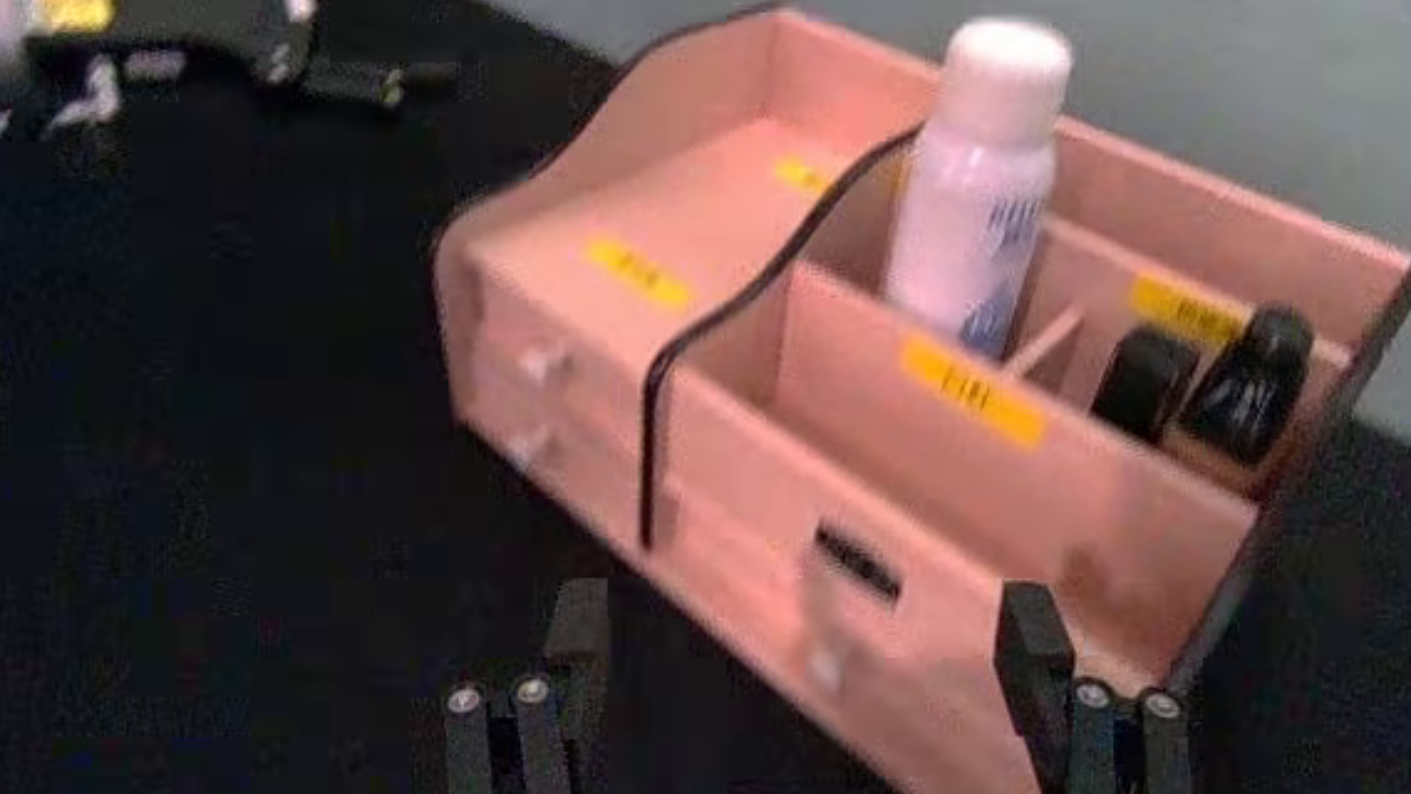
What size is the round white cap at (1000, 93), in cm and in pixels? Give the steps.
Real size ≈ 3.7 cm
Opposite edges: (989, 142), (1019, 20)
Size in the image = sqrt((1019 - 989)^2 + (142 - 20)^2) = 126 px
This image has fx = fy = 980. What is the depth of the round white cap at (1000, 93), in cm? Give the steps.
Distance from the camera = focal length * real size / size in the image = 980 * 3.7 / 126 = 28.8 cm
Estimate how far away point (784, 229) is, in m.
0.390
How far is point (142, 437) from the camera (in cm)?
38.1
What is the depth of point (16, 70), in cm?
35.1
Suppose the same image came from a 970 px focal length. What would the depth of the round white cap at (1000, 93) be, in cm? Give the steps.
Distance from the camera = focal length * real size / size in the image = 970 * 3.7 / 126 = 28.5 cm
